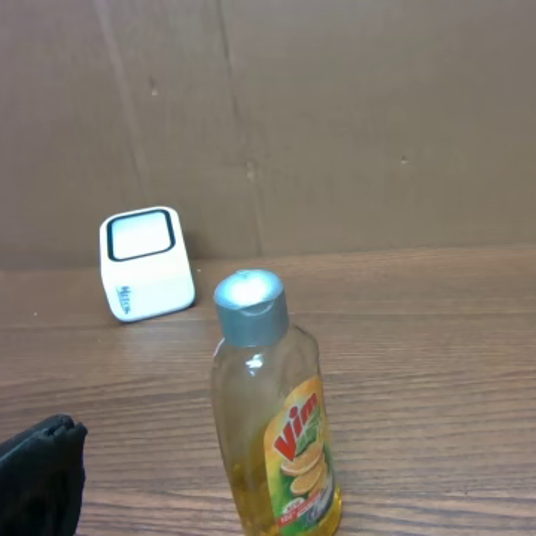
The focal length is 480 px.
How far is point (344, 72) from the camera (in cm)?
55.0
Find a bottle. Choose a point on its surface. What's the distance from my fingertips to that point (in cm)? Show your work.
Where the fingertips would meet: pixel (337, 443), depth ≈ 9.5 cm
Bottle: pixel (271, 419), depth ≈ 22.0 cm
Forward = object depth - fingertip depth = 22.0 - 9.5 = 12.5 cm
Right of the fingertips ≈ -3.0 cm
Down from the fingertips ≈ 3.5 cm
Straight-line distance = √(forward² + right² + down²) = √(12.5² + (-3.0)² + 3.5²) = 13.3 cm
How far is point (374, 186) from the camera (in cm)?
60.7
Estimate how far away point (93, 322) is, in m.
0.537
